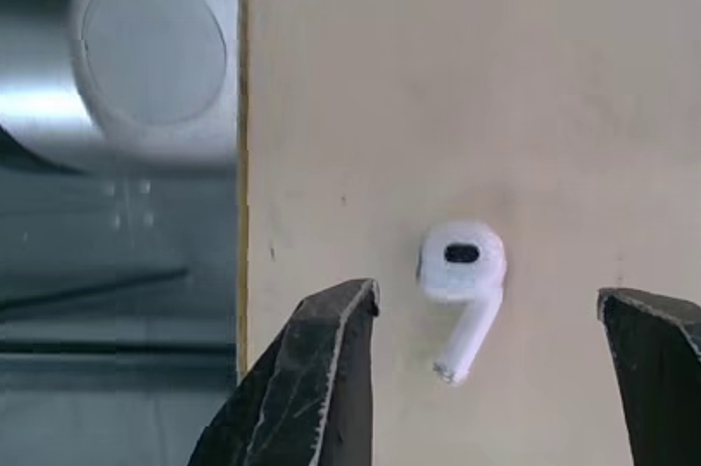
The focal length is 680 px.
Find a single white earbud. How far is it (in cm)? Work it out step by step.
Location: (460, 277)
Edge pixels: (462, 220), (462, 380)
Apparent size = 380 - 220 = 160 px
True size ≈ 3.2 cm
Depth = focal length × true size / apparent size = 680 × 3.2 / 160 = 13.6 cm
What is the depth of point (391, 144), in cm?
12.9
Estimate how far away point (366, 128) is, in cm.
12.8
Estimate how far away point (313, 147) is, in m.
0.13
